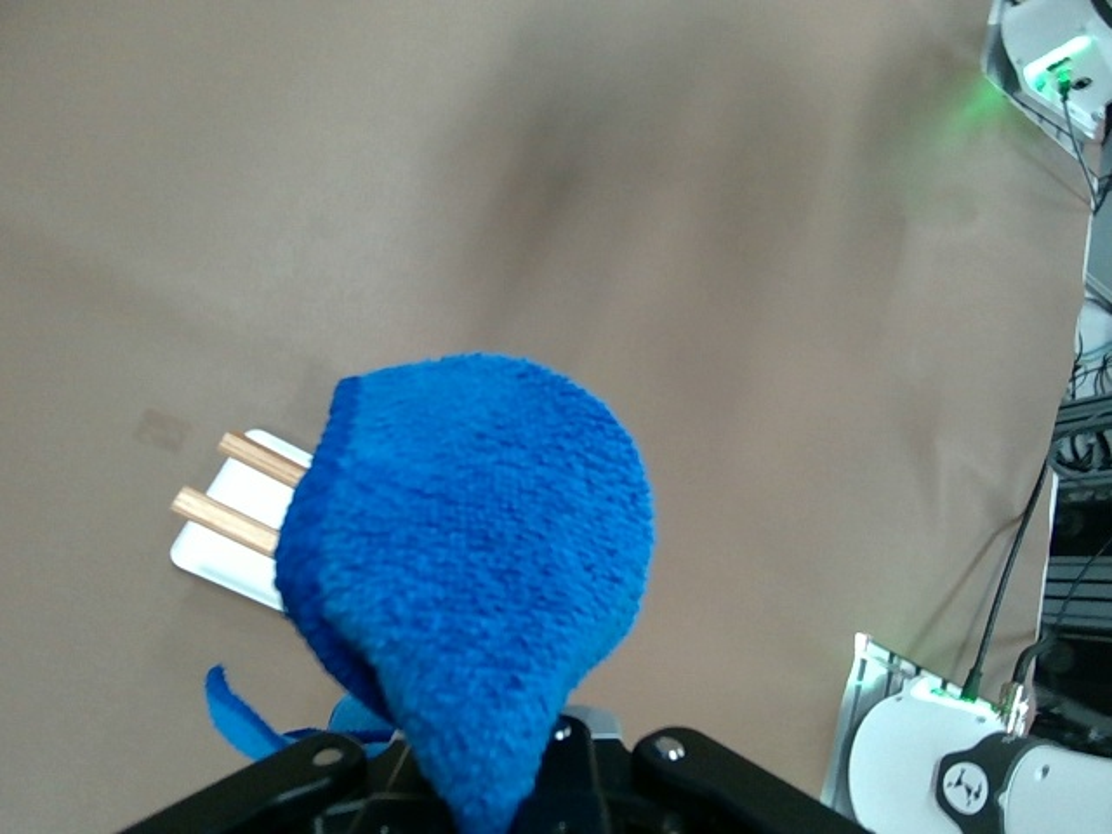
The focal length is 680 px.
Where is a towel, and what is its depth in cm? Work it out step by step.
Location: (469, 555)
Edge pixels: (363, 703), (564, 378)
Size in pixels = √((564 - 363)² + (703 - 378)²) = 382 px
Physical size ≈ 6.0 cm
Depth = focal length × physical size / size in pixels = 680 × 6.0 / 382 = 10.7 cm
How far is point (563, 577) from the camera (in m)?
0.100
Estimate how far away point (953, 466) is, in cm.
77.9
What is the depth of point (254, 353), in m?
0.501
